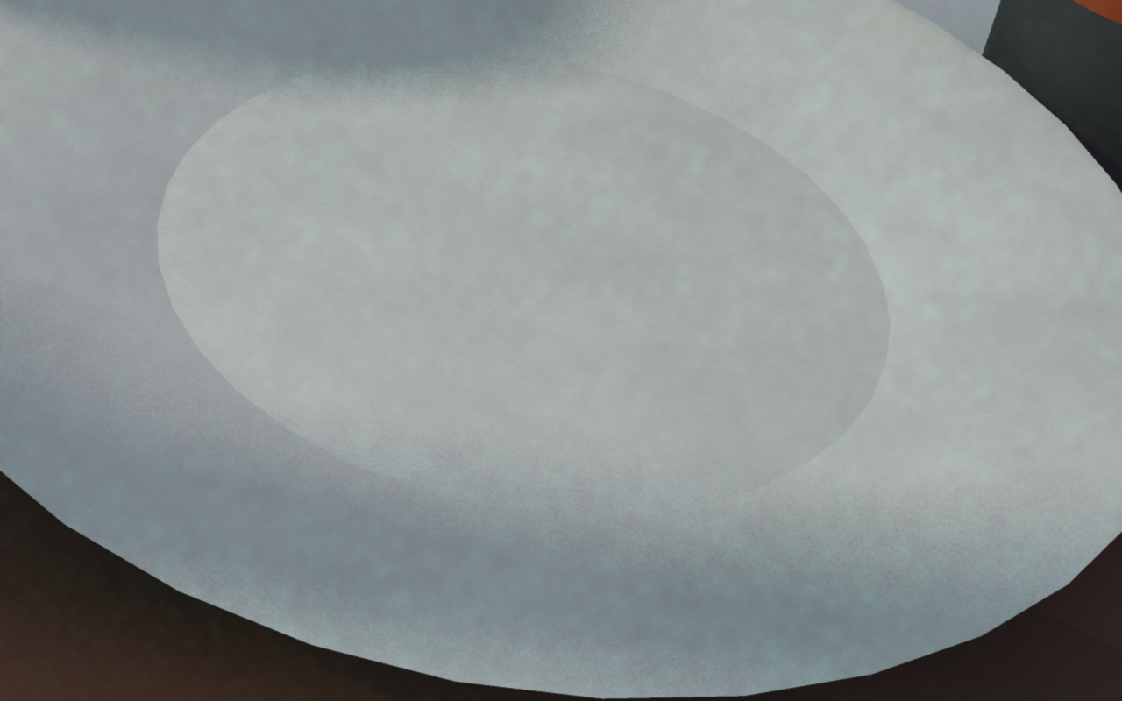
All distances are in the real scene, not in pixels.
[request] Please give distance of the point at <193, 174> from the point at <761, 628>.
[reply] 15.6 centimetres
[request] Out of the point at <761, 628> and the point at <836, 279>, which one is the farther away?
[reply] the point at <836, 279>
[request] Estimate the camera's range to the point at <29, 513>.
[reply] 35.2 centimetres
[request] From the camera, how far is the plate at <560, 329>?
[reply] 40.5 centimetres
